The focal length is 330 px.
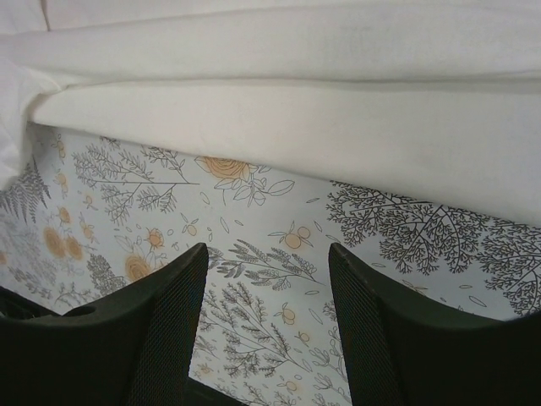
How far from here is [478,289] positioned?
0.563ft

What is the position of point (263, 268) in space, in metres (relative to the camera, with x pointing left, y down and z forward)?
(0.005, 0.044, 0.240)

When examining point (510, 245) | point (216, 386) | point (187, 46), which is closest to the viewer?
point (510, 245)

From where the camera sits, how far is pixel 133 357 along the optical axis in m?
0.07

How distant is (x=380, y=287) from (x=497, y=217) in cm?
10.2

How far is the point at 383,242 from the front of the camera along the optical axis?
189 millimetres

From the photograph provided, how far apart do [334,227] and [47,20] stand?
284 millimetres

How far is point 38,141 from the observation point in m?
0.34

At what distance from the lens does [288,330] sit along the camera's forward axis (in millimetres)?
246

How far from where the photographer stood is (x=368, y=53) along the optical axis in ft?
0.53

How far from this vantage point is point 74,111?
26.8cm

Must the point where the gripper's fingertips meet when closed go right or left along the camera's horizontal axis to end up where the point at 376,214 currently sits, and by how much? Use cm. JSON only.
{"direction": "right", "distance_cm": 6.1}

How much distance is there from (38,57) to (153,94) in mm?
123

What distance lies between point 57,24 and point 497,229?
0.34 metres

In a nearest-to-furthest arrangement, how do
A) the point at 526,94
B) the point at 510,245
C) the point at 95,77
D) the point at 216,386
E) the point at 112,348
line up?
the point at 112,348 < the point at 526,94 < the point at 510,245 < the point at 95,77 < the point at 216,386

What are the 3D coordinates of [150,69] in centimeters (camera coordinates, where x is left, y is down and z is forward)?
(8.4, -9.6, 23.1)

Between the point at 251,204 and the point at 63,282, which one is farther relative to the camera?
the point at 63,282

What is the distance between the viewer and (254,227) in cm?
23.2

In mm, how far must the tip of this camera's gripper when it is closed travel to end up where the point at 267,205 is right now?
74

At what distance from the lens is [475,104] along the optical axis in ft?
0.48

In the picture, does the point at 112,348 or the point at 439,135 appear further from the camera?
the point at 439,135

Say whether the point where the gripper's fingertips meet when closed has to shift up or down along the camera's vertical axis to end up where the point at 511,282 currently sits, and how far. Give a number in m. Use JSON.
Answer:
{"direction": "down", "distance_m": 0.019}

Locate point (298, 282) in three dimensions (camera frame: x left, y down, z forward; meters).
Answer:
(-0.019, 0.052, 0.228)

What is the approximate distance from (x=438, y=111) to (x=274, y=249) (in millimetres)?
130

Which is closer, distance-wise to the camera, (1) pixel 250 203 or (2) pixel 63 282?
(1) pixel 250 203

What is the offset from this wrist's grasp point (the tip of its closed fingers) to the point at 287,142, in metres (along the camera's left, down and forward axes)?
(-0.012, -0.057, 0.049)

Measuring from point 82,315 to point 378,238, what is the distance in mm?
157
